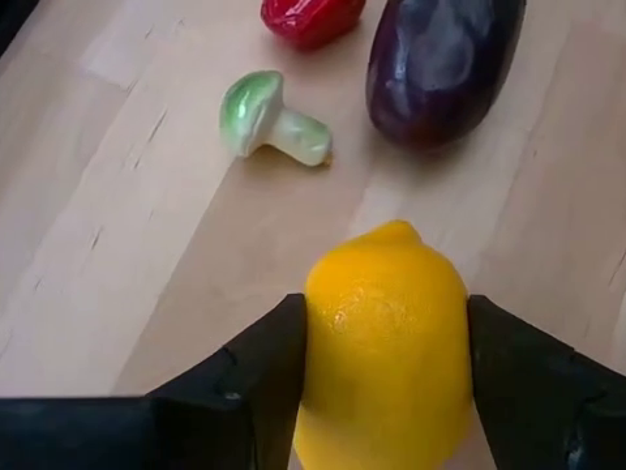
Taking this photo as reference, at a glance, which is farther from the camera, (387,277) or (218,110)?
(218,110)

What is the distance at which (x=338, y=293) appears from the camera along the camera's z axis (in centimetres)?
9.5

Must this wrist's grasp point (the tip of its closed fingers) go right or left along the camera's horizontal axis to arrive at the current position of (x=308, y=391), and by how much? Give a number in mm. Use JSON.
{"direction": "left", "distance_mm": 21}

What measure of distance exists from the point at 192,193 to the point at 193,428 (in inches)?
4.38

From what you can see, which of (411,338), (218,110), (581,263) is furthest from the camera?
(218,110)

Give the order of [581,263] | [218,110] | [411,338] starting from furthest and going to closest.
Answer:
1. [218,110]
2. [581,263]
3. [411,338]

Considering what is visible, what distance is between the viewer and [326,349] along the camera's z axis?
0.092 meters

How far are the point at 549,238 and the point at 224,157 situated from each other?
4.43 inches

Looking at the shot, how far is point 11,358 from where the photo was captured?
5.58 inches

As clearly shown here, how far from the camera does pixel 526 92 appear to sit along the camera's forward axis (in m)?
0.143

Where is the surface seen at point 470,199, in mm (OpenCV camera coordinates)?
(53, -12, 138)

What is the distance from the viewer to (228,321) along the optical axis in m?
0.137

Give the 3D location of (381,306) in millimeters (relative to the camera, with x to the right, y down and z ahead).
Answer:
(15, 15, 90)

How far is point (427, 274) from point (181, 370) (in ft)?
0.280

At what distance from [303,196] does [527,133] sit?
8.1 cm

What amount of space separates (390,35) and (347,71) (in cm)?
3.1

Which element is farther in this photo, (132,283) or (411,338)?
(132,283)

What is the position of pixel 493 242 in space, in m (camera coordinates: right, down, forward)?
(0.060, 0.002, 0.134)

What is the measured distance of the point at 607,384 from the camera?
0.058 metres

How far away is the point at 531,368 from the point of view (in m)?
0.068

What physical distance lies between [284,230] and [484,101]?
0.241 feet

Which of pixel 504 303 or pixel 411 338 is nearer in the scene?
pixel 411 338

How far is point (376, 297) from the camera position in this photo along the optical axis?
0.092 meters

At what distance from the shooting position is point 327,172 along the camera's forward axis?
14.4 cm

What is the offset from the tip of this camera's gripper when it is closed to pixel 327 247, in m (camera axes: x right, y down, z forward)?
(-0.015, -0.016, 0.031)

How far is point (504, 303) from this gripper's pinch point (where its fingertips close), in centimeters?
4.7

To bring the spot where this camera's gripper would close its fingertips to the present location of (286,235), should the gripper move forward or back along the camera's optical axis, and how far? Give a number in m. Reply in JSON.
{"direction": "forward", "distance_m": 0.033}
